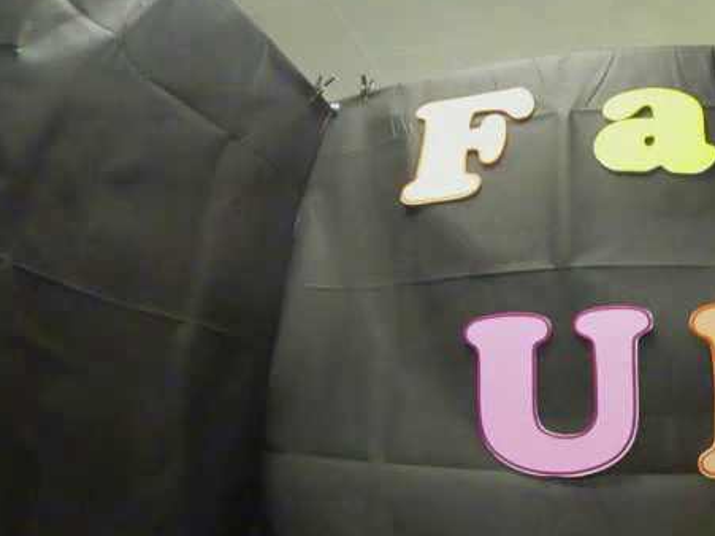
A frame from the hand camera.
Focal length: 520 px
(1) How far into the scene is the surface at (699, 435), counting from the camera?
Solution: Maybe 0.533 m.
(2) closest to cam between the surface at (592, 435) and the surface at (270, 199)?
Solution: Going with the surface at (592, 435).
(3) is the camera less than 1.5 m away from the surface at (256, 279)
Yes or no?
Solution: Yes
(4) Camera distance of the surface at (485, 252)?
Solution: 0.866 m.
